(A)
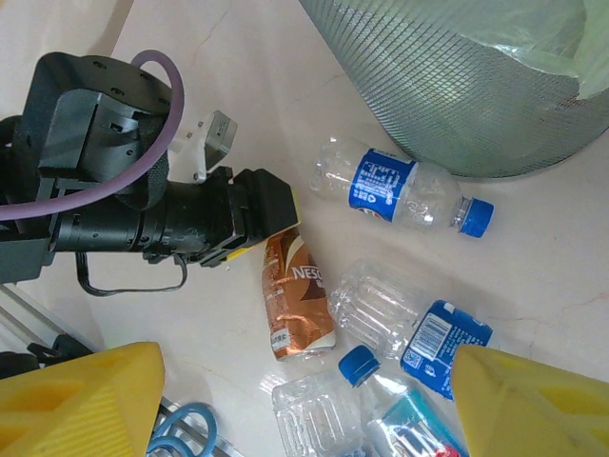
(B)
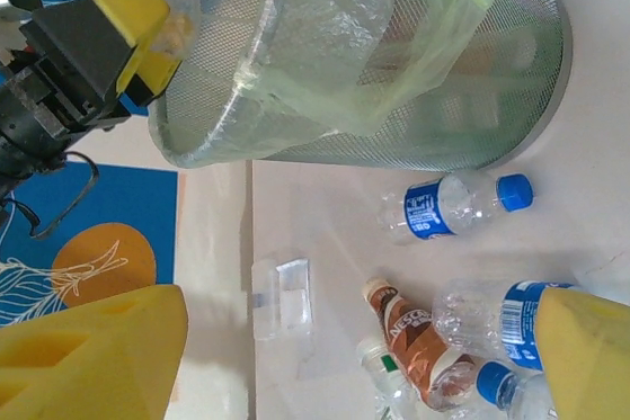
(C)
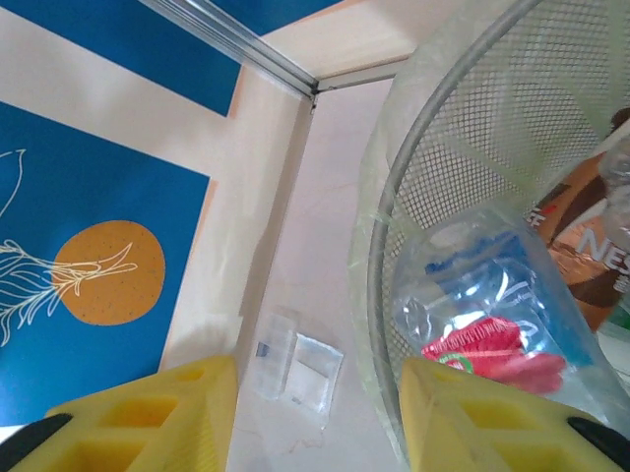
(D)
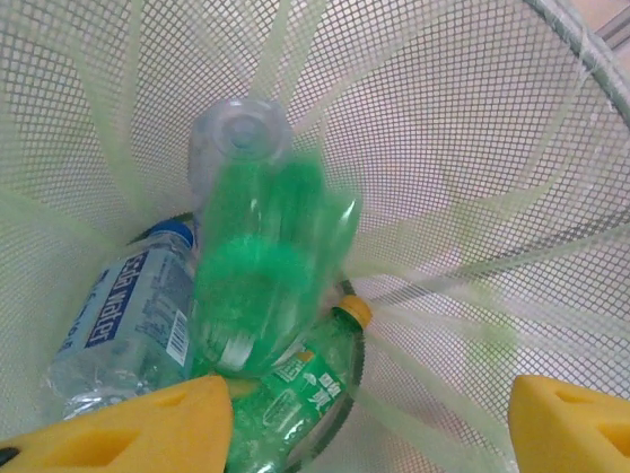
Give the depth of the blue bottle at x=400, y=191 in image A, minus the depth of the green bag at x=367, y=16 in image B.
9 centimeters
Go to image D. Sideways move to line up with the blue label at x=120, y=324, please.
left by 12 centimeters
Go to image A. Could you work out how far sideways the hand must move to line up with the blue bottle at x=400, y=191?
right by 8 centimeters
